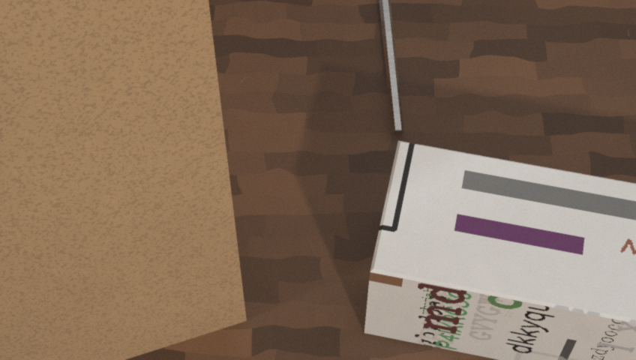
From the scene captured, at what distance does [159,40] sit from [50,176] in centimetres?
4.6

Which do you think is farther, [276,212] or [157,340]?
[276,212]

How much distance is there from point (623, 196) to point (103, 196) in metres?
0.147

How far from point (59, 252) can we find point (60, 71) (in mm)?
68

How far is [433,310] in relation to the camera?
0.316 meters

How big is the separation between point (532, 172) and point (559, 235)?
2.1 centimetres

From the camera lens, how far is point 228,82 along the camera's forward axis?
390mm

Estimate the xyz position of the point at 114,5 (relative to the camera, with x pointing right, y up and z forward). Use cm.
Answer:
(-3.8, 3.2, 21.0)

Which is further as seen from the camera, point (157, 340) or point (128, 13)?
point (157, 340)

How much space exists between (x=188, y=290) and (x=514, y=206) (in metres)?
0.094

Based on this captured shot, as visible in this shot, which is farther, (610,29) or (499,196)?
(610,29)

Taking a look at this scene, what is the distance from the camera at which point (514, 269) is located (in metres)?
0.305

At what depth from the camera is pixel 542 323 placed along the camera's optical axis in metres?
0.309

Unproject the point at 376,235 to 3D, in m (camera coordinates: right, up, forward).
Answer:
(0.018, -0.018, 0.358)

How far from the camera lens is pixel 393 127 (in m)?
0.376

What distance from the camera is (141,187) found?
263mm

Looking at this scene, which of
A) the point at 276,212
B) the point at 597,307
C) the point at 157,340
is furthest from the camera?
the point at 276,212

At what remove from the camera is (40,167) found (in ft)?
0.797

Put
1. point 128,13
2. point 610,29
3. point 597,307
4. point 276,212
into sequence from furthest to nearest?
1. point 610,29
2. point 276,212
3. point 597,307
4. point 128,13

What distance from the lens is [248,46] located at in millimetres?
398

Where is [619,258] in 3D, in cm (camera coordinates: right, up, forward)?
(8.2, -2.1, 30.7)

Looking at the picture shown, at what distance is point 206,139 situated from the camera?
256mm

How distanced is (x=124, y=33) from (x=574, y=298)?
0.147 meters
